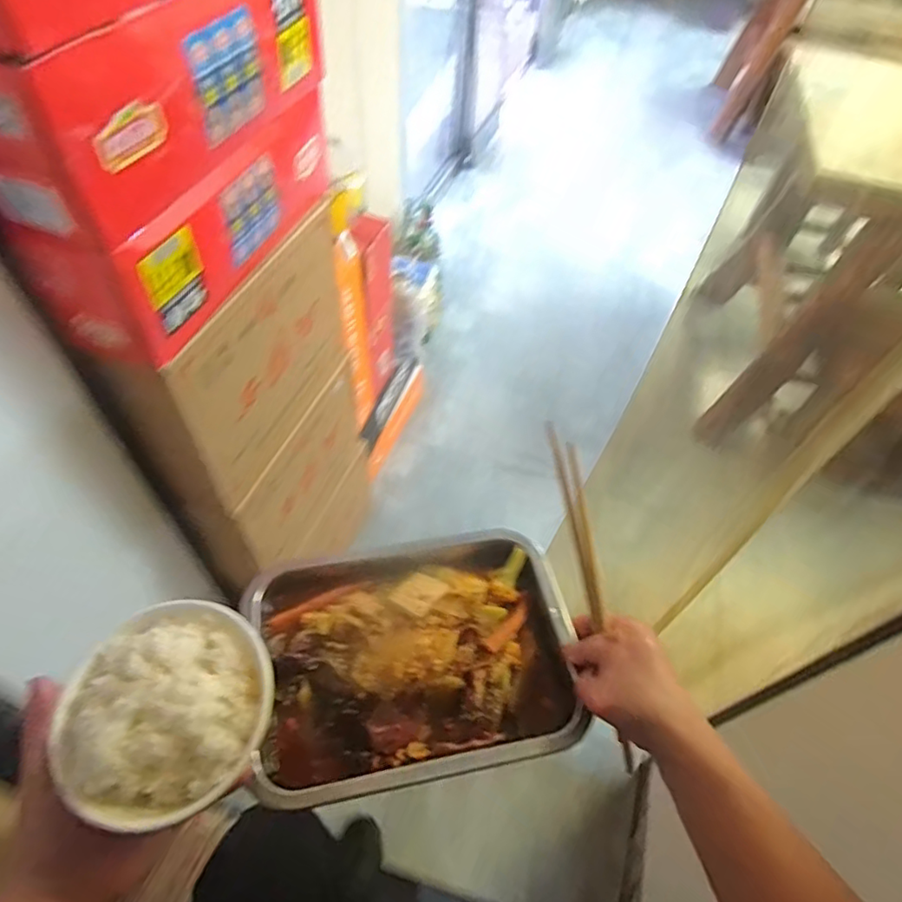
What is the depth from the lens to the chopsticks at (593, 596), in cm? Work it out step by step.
Edges: (551, 423), (633, 771)
True span parallel to the image plane ≈ 28.6 cm
Apparent span = √((633 - 551)² + (771 - 423)²) = 358 px
Focal length ≈ 570 px
Depth = focal length · true span / apparent span = 570 · 28.6 / 358 = 45.5 cm
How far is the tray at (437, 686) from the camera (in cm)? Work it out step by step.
Edges: (249, 784), (590, 713)
True span parallel to the image plane ≈ 28.6 cm
Apparent span = √((590 - 249)² + (784 - 713)²) = 348 px
Depth = focal length · true span / apparent span = 570 · 28.6 / 348 = 46.8 cm
